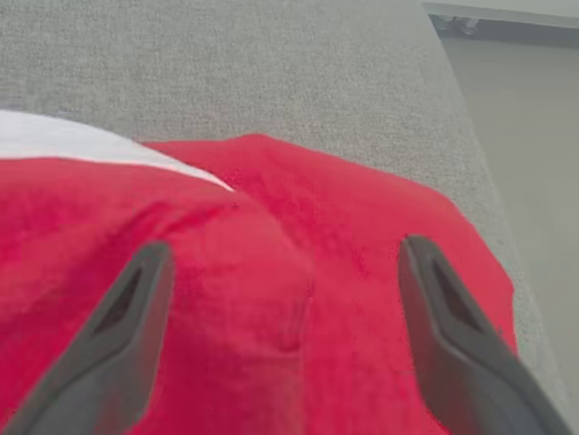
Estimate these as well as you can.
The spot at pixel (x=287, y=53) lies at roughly 26.9 cm from the camera.
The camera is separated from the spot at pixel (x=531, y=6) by 79.1 cm.
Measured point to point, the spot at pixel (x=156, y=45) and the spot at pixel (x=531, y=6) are 71.7 cm apart.
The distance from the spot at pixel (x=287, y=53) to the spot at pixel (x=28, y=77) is 11.8 cm.
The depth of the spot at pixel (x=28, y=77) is 22.0 cm.
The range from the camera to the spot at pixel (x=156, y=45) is 24.8 cm.
